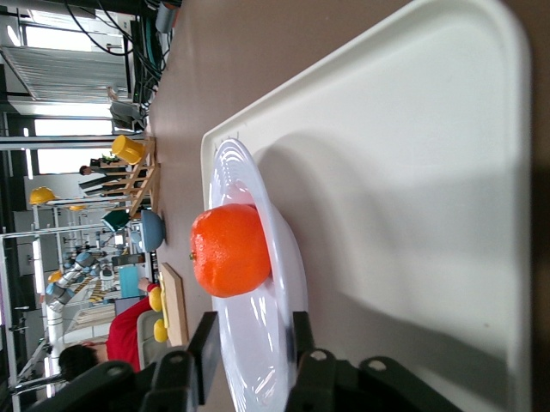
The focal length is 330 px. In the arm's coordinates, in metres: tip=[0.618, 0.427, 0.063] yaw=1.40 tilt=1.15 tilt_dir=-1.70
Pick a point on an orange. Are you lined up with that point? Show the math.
Orange: at (229, 255)
Spot straight below the gripper: (351, 305)
Offset right in the picture ~ -0.053 m
Offset up in the picture ~ 0.022 m
Picture right, in the arm's axes = (cos(yaw), sin(yaw)) = (cos(1.40), sin(1.40)) = (0.170, 0.985)
Picture up, in the arm's axes = (-sin(yaw), cos(yaw)) = (-0.985, 0.170)
Move = offset right * picture right + offset up * picture up = -0.053 * (0.170, 0.985) + 0.022 * (-0.985, 0.170) = (-0.031, -0.048) m
Target = tip + move = (0.618, 0.427) + (-0.031, -0.048) = (0.587, 0.379) m
Length of the move = sqrt((-0.031)**2 + (-0.048)**2) = 0.057 m
Lined up (within 0.02 m)? 0.057 >= 0.02, so no
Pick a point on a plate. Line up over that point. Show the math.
Plate: at (259, 354)
Spot straight below the gripper: (351, 305)
Offset right in the picture ~ -0.068 m
Offset up in the picture ~ -0.061 m
Picture right, in the arm's axes = (cos(yaw), sin(yaw)) = (cos(1.40), sin(1.40)) = (0.170, 0.985)
Picture up, in the arm's axes = (-sin(yaw), cos(yaw)) = (-0.985, 0.170)
Move = offset right * picture right + offset up * picture up = -0.068 * (0.170, 0.985) + (-0.061) * (-0.985, 0.170) = (0.049, -0.077) m
Target = tip + move = (0.618, 0.427) + (0.049, -0.077) = (0.667, 0.350) m
Length of the move = sqrt(0.049**2 + (-0.077)**2) = 0.091 m
Lined up before moving (within 0.02 m)? 0.091 >= 0.02, so no
